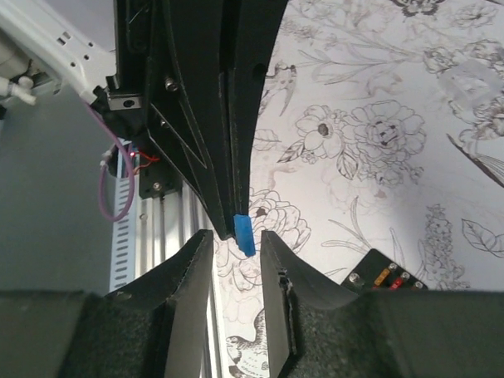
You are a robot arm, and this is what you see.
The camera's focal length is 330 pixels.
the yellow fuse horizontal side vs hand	right
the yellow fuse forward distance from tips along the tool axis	0.074 m
